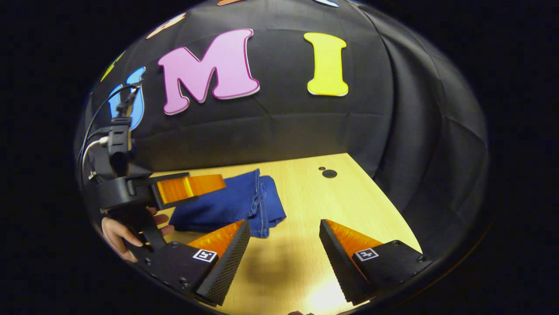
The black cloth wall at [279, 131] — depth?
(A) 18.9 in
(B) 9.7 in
A

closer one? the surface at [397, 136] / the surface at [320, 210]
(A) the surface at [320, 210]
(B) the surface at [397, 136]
A

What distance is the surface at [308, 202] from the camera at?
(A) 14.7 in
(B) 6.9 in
A

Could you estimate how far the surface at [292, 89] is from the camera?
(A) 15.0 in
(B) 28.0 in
A

